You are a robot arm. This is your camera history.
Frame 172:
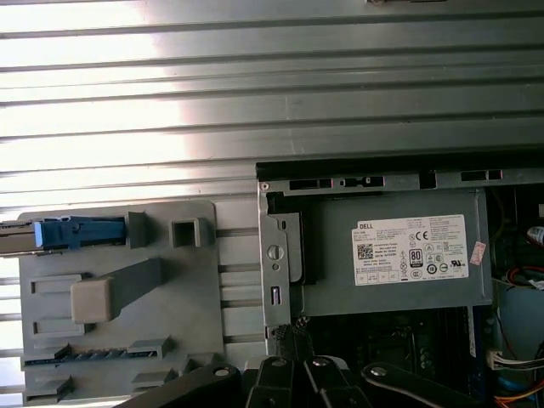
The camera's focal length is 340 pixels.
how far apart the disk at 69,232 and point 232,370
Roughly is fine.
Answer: 188 mm
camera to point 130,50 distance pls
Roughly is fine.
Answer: 383 mm
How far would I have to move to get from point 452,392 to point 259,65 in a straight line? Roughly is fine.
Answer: 368 mm
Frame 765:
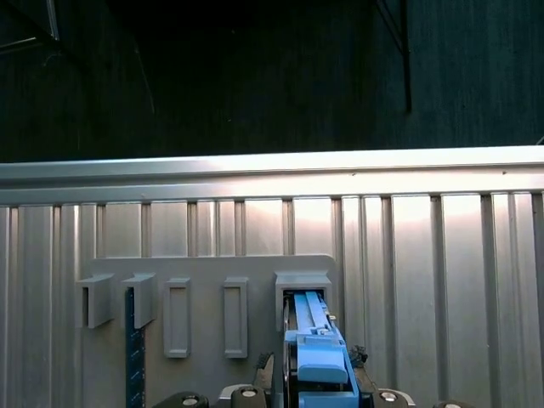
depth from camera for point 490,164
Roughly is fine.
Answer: 269 mm
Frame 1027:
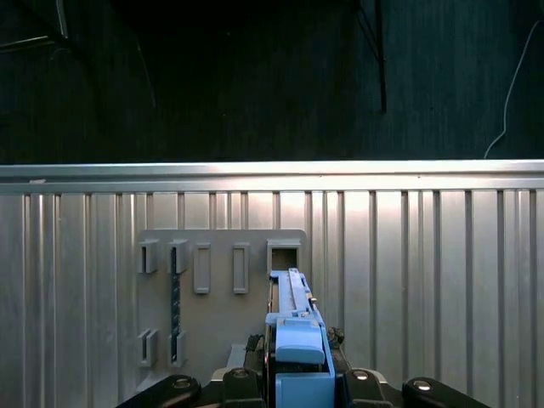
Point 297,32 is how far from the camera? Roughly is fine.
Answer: 1243 mm
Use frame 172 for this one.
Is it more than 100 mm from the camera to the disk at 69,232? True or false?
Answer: true
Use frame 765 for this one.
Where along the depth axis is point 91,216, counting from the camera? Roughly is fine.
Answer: 281 mm
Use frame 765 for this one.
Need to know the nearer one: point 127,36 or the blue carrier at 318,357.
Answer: the blue carrier at 318,357
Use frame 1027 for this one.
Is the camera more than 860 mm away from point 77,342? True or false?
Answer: false
